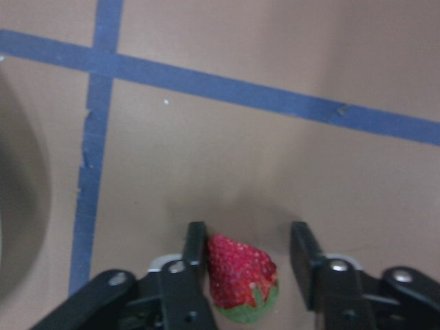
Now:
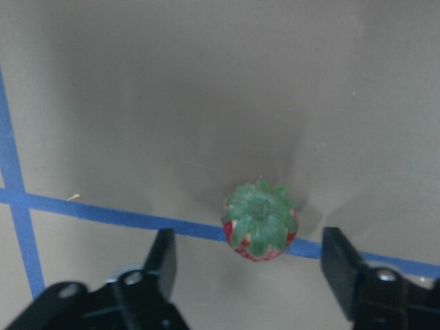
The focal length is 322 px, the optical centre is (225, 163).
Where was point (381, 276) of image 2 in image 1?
on the gripper
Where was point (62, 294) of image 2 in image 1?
on the gripper
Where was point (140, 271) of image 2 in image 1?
on the gripper
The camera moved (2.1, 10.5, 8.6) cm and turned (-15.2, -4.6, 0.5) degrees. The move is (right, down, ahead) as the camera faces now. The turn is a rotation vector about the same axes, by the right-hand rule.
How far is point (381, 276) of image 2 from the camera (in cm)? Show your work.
Same point in image 1: it moves with the camera, so can't triangulate
Depth by eye: about 10.4 cm
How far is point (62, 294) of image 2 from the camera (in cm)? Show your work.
Same point in image 1: it moves with the camera, so can't triangulate
Depth by eye: about 9.6 cm
